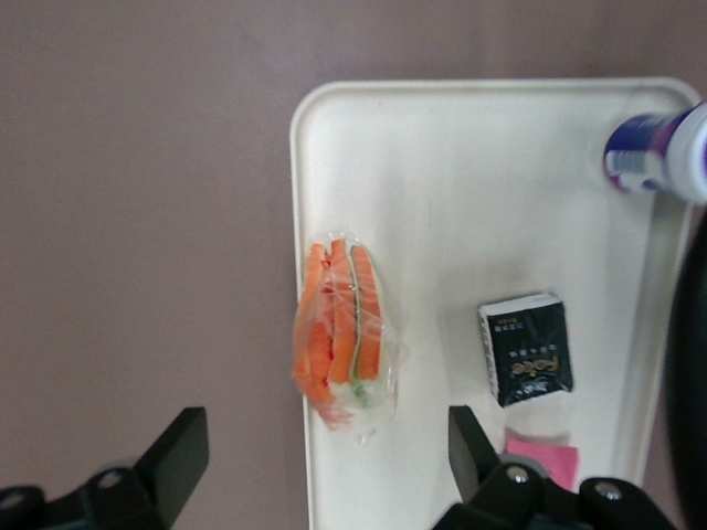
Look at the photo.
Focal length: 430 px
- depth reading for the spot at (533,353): 29 cm
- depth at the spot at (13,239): 30 cm
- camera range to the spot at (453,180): 29 cm
